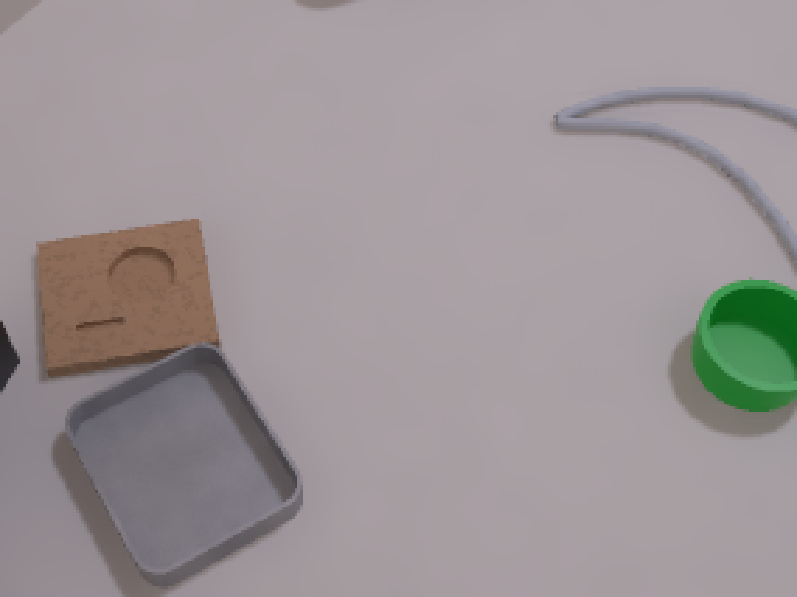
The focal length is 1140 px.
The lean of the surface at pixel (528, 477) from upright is 90°.
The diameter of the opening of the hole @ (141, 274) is 0.031 m.
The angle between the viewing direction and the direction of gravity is 33°.
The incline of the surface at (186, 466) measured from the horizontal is 0°.
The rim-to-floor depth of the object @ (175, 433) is 0.014 m.
